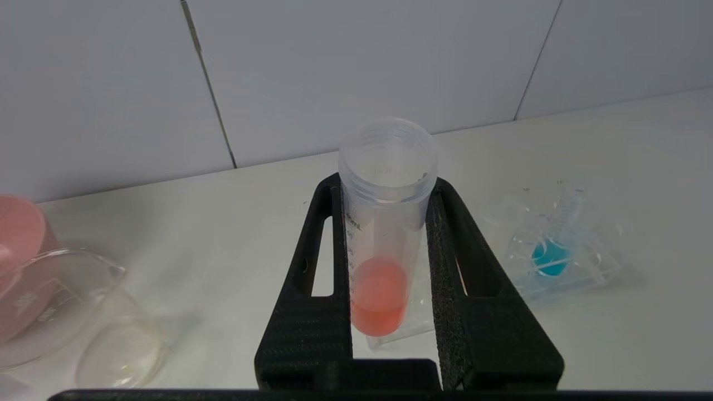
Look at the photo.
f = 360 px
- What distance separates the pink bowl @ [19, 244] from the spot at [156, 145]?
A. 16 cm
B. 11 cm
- A
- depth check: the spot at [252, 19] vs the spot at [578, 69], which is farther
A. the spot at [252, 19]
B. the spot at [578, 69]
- B
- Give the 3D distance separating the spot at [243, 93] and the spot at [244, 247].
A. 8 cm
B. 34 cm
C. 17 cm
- C
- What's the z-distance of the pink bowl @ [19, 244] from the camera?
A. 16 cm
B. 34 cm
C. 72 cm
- B
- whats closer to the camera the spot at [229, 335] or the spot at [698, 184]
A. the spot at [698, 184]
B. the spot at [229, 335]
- B
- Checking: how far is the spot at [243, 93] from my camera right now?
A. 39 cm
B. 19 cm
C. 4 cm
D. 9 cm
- A
